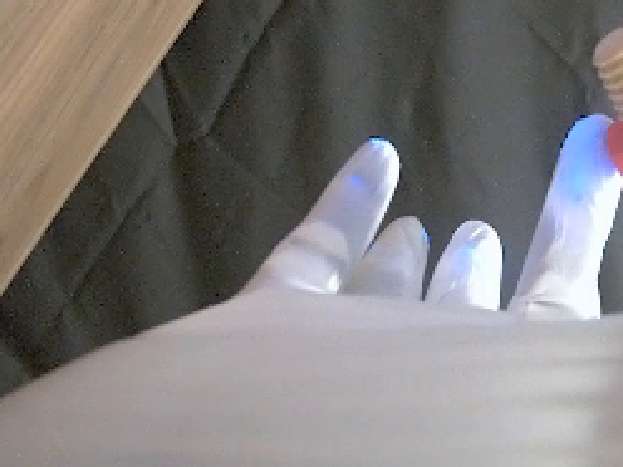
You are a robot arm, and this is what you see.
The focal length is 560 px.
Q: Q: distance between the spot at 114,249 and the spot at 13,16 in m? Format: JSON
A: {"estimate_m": 0.291}
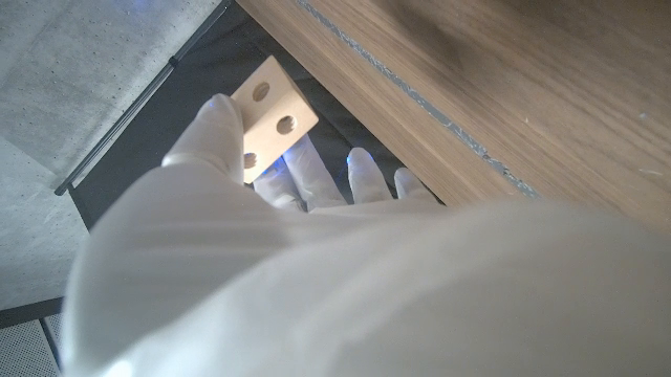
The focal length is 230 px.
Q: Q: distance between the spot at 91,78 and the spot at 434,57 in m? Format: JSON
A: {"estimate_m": 0.938}
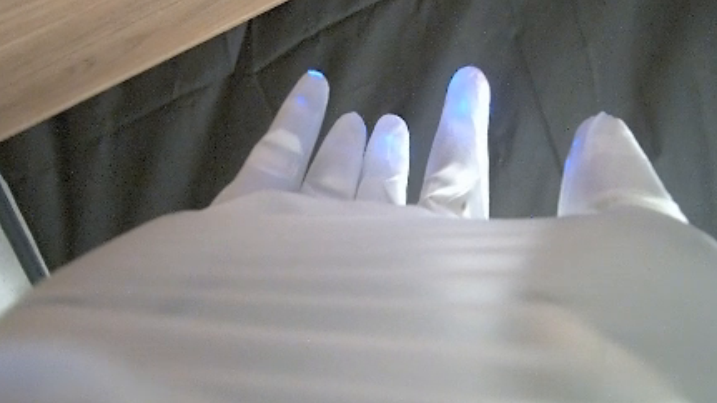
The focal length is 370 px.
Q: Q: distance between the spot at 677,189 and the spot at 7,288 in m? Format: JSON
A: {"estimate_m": 1.028}
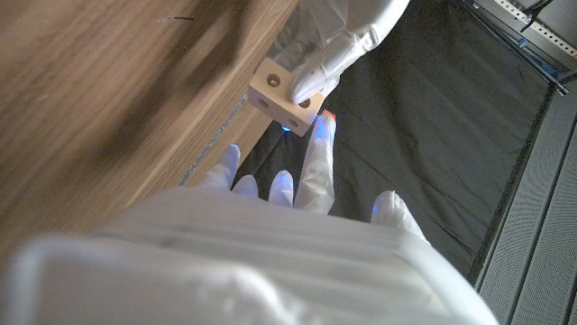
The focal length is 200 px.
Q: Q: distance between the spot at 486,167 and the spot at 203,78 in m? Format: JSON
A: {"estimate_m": 0.961}
